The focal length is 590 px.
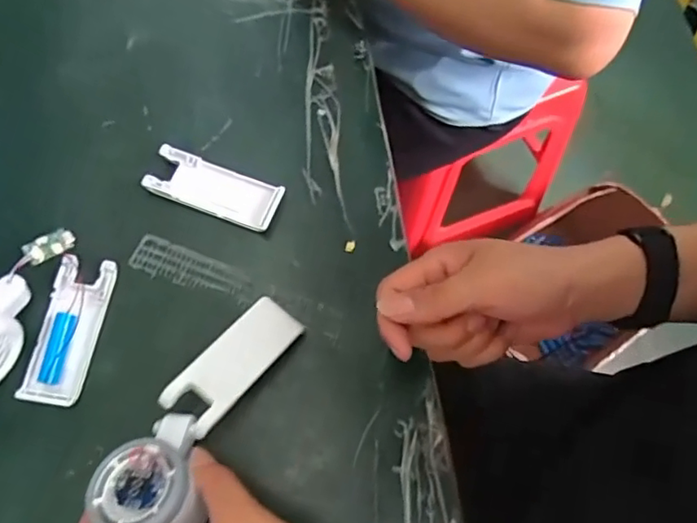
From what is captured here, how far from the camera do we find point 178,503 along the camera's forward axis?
0.33 meters

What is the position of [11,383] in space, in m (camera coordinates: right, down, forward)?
(-0.235, 0.085, 0.408)

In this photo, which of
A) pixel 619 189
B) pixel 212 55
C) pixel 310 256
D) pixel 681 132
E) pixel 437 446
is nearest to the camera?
pixel 437 446

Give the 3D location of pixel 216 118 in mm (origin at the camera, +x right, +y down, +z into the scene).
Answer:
(-111, -120, 494)

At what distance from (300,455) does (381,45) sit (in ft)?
1.53

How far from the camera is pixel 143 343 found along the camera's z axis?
0.43m

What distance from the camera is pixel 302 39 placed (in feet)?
1.72

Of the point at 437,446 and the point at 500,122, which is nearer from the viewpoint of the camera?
the point at 437,446

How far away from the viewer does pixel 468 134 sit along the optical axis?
2.330ft

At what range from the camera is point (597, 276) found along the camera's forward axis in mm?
355

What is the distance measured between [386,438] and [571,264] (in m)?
0.17

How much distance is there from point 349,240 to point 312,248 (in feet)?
0.10

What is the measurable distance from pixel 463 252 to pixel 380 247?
111mm

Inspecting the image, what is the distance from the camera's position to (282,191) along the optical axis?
18.15 inches

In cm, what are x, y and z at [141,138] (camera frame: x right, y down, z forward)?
(-17.2, -10.3, 48.8)

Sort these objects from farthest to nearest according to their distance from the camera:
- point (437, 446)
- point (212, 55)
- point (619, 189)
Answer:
point (619, 189)
point (212, 55)
point (437, 446)

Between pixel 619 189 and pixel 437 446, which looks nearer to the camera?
pixel 437 446

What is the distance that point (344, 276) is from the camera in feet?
1.46

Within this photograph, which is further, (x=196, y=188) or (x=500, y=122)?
(x=500, y=122)

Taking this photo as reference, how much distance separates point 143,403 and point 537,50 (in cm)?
39.2

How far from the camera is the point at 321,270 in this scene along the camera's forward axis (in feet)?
1.46

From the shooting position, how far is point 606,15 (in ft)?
1.40

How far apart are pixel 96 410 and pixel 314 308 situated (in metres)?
0.17
